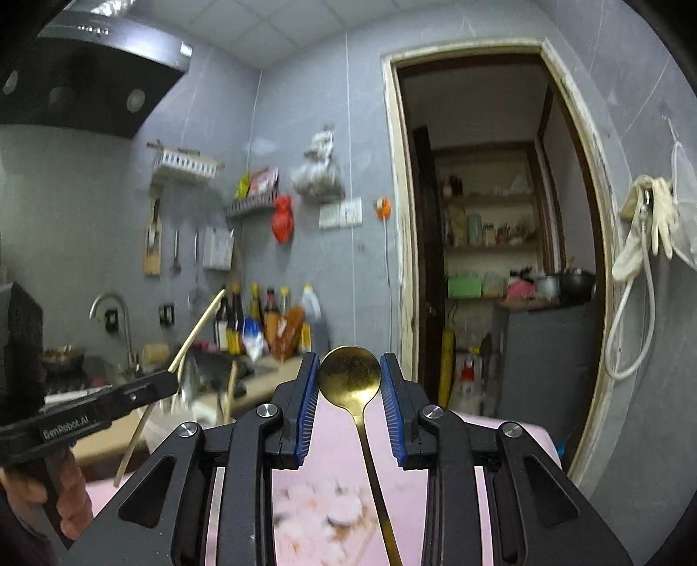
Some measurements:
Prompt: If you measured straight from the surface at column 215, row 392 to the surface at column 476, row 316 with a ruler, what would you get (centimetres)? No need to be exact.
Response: roughly 185 cm

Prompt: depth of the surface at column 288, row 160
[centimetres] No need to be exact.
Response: I'd say 104 cm.

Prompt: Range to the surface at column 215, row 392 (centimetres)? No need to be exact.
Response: 57 cm, roughly.

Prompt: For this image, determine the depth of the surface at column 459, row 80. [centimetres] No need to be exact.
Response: It's about 116 cm away.

